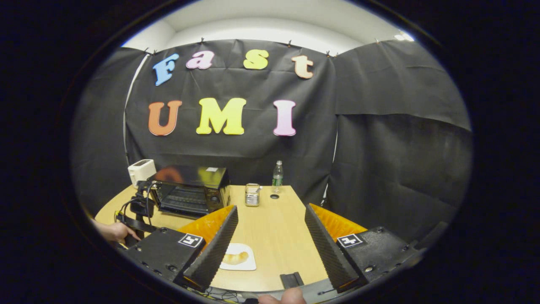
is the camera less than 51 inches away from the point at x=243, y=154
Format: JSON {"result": true}
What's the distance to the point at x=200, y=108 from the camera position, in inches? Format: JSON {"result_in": 33.5}
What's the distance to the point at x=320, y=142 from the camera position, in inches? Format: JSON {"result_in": 41.9}
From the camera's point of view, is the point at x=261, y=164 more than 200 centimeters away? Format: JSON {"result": false}
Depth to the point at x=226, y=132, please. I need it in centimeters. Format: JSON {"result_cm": 93.6}
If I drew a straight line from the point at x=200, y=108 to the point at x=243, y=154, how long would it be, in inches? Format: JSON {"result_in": 20.3}
